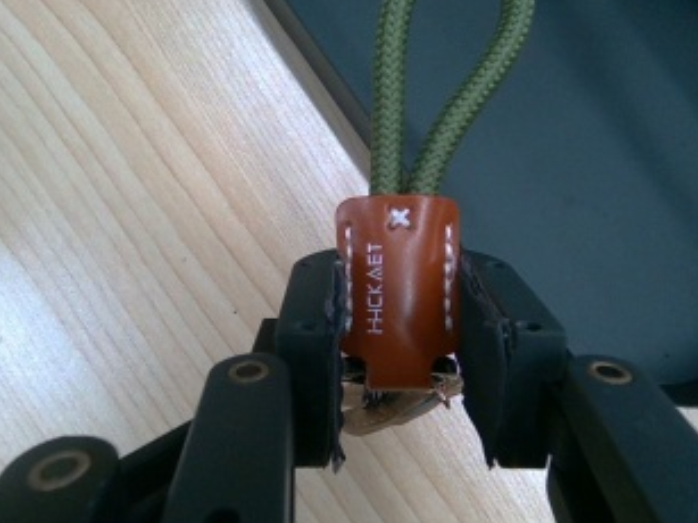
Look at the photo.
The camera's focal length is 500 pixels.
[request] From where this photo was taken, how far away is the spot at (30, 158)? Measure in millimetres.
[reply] That's 183 millimetres.
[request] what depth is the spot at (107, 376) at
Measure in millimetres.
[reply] 177 millimetres, roughly.
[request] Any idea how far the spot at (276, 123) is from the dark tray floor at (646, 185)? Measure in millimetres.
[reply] Roughly 141 millimetres in a straight line.
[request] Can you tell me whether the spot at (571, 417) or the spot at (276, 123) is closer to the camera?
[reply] It's the spot at (571, 417).
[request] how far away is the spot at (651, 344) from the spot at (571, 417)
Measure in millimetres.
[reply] My estimate is 138 millimetres.
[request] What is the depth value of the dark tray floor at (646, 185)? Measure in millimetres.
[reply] 183 millimetres.
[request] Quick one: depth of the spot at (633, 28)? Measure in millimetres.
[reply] About 189 millimetres.
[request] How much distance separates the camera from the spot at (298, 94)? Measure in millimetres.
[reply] 187 millimetres or so.
